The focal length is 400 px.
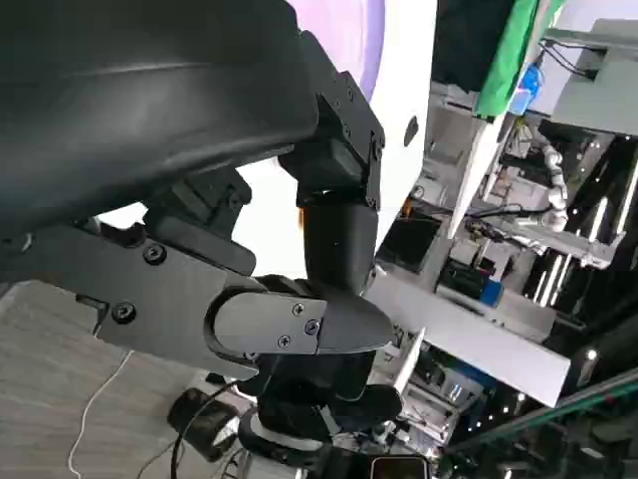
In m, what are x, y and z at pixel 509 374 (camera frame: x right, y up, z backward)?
(1.331, -0.944, -2.720)

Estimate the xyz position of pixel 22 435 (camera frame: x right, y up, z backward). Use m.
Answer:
(-0.865, -0.575, -1.154)

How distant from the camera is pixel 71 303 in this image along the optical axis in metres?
1.138

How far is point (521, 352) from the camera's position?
2734mm

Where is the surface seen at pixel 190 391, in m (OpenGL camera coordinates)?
(-0.604, -0.717, -1.859)

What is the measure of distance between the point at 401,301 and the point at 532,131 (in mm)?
1531

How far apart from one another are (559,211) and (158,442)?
92.17 inches

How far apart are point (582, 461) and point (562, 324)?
1459 millimetres

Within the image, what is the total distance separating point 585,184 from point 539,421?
9.585ft

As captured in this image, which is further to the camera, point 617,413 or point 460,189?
point 617,413

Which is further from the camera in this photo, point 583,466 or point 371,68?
point 583,466

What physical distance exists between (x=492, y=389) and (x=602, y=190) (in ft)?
9.032

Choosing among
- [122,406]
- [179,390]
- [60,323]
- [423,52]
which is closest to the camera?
[423,52]

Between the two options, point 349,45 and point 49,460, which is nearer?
point 349,45

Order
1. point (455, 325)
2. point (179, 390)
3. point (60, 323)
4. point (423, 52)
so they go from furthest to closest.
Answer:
1. point (455, 325)
2. point (179, 390)
3. point (60, 323)
4. point (423, 52)

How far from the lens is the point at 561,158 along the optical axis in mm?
2037

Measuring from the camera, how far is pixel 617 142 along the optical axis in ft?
15.316

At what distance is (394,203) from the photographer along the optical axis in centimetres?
82.2

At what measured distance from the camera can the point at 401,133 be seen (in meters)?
0.677

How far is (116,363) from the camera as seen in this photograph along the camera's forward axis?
1381mm

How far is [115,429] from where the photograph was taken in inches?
59.39

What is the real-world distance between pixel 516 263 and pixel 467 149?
4025mm

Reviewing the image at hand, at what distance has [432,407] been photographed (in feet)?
15.376
